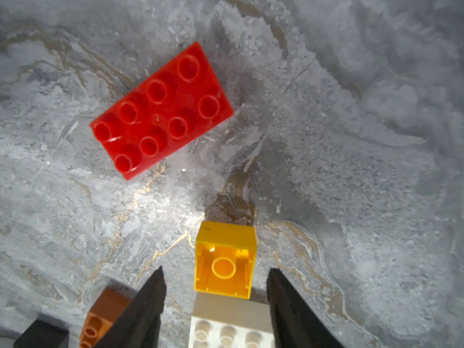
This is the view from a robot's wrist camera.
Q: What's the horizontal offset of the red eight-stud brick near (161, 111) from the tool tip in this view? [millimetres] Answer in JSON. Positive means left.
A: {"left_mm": 26}
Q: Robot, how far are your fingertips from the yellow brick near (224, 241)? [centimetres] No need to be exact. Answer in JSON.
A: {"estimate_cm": 2}
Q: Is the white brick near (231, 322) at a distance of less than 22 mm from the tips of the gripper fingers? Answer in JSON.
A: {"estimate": false}
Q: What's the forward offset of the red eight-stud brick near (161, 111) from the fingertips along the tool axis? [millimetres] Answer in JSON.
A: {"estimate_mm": 25}
